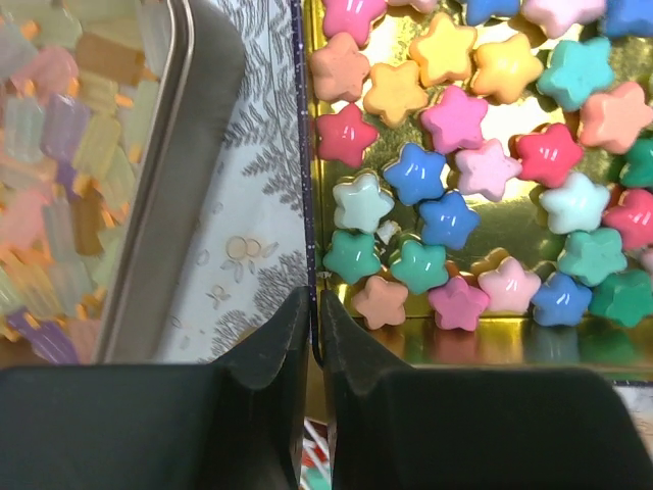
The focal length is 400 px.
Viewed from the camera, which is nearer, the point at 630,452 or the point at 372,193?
the point at 630,452

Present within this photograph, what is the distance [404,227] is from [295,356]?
3.27 inches

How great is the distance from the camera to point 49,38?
159 mm

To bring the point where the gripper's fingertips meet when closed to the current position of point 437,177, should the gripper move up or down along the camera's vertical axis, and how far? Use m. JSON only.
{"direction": "up", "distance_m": 0.044}

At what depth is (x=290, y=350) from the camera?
9.0 cm

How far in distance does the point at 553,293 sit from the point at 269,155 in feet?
0.42

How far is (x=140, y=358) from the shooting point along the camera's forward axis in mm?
193

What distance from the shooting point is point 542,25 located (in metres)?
0.13

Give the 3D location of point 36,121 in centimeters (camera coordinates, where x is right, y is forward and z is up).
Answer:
(-12.0, 16.9, 5.4)

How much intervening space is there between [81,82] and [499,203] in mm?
175

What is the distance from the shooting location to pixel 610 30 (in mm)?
129

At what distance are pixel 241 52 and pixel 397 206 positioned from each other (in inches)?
3.38

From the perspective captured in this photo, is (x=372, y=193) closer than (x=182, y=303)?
Yes

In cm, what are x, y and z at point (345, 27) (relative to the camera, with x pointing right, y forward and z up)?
(0.9, 13.6, 7.6)

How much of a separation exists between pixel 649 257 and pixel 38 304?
10.48 inches

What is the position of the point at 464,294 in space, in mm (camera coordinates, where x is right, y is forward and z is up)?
(57, 155, -18)

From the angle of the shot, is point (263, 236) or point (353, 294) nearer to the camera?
point (353, 294)

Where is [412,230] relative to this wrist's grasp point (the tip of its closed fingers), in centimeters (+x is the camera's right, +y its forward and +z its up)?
(3.9, 0.9, 2.5)

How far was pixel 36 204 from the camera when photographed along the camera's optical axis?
0.586 ft

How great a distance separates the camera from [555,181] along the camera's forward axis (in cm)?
14.1

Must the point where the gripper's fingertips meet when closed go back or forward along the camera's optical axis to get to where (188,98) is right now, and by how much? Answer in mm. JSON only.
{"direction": "back", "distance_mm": 26}

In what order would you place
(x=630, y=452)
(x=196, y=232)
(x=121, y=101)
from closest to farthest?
(x=630, y=452), (x=121, y=101), (x=196, y=232)

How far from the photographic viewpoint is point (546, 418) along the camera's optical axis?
0.100 feet

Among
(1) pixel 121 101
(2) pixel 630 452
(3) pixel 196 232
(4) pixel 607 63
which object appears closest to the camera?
(2) pixel 630 452

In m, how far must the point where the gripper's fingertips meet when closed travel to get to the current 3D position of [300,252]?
0.04

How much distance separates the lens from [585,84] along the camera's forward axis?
13.0 centimetres

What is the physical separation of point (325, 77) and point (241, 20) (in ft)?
0.17
